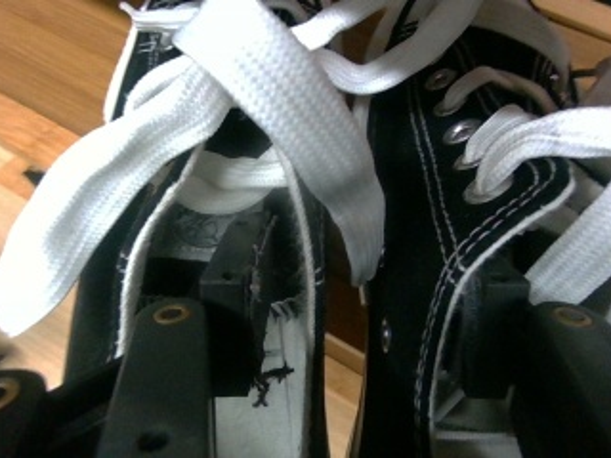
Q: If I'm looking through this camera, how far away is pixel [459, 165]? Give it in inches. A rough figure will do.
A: 4 inches
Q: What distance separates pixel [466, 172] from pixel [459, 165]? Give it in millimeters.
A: 3 millimeters
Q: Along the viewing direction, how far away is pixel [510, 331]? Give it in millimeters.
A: 74 millimeters
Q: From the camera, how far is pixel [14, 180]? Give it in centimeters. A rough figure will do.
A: 37 centimeters
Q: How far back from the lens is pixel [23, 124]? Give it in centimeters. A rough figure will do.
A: 18 centimeters
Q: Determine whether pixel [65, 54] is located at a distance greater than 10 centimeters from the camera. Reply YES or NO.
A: YES
